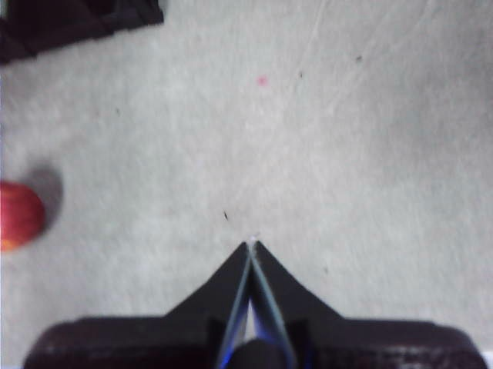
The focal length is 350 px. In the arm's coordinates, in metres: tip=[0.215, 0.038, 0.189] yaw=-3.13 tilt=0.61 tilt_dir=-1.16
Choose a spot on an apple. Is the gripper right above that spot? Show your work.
Apple: pixel (21, 207)
Going straight down, the gripper lands at: (304, 249)
Offset right in the image ≈ -0.272 m
Offset up in the image ≈ 0.037 m
Image right, in the arm's axes = (cos(yaw), sin(yaw)) = (cos(-3.13), sin(-3.13)) = (-1.000, -0.012)
Image up, in the arm's axes = (-sin(yaw), cos(yaw)) = (0.012, -1.000)
Move = offset right · image right + offset up · image up = -0.272 · (-1.000, -0.012) + 0.037 · (0.012, -1.000) = (0.272, -0.034) m
New position = tip + move = (0.215, 0.038) + (0.272, -0.034) = (0.487, 0.004) m
Length of the move = √(0.272² + (-0.034)²) = 0.274 m
Lined up (within 0.02 m)? 0.274 ≥ 0.02, so no
